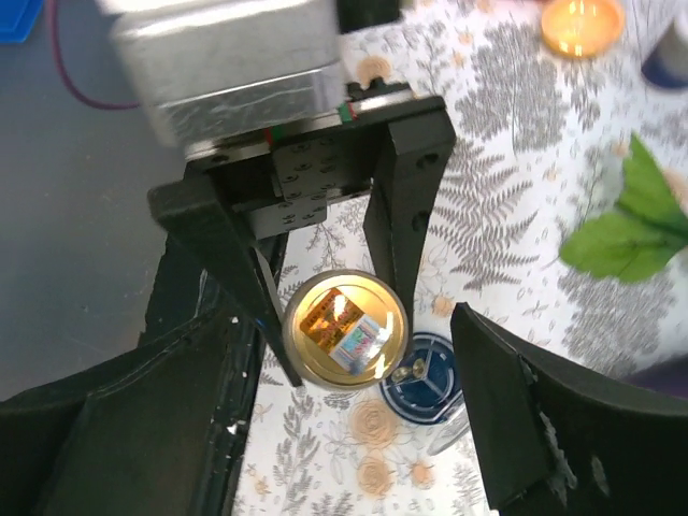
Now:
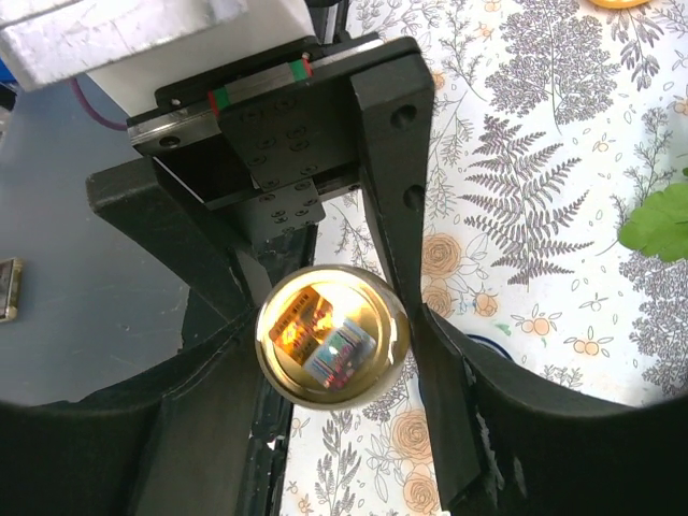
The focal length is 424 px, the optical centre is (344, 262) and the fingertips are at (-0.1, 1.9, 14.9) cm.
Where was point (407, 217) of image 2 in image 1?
[412, 237]
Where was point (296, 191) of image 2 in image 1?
[310, 201]
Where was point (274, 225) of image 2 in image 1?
[281, 225]
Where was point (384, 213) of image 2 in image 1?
[394, 232]
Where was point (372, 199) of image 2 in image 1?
[382, 219]
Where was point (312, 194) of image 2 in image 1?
[322, 203]
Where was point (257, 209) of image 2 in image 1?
[272, 212]
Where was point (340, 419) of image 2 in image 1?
[301, 406]
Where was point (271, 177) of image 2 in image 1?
[295, 191]
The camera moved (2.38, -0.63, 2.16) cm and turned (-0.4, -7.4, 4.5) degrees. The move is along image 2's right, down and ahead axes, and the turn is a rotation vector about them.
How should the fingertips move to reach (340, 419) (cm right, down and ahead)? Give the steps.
Match in image 1: (301, 406)
Lens distortion: small
Without the rotation = (301, 406) rotated by (0.4, 7.4, -4.5) degrees = (367, 403)
Parallax in x = 367 - 340 = 27 px
Pixels from centre = 367 - 344 = 23 px
Depth = (focal length * move right - pixels from centre * move ahead) / parallax = (424 * 2.38 - 23 * 2.16) / 27 = (1009.12 - 49.68) / 27 = 959.44 / 27 = 35.5 cm
Right of the camera = (x - centre x) * depth / focal length = (340 - 344) * 35.5 / 424 = -0.3 cm
Down from the camera = (y - centre y) * depth / focal length = (419 - 262) * 35.5 / 424 = 13.1 cm
Offset = (right, down, depth) - fingertips = (-0.3, 13.1, 35.5) - (-0.1, 1.9, 14.9) = (-0.2, 11.2, 20.6) cm
If I closed now, would that point be between the fingertips? no
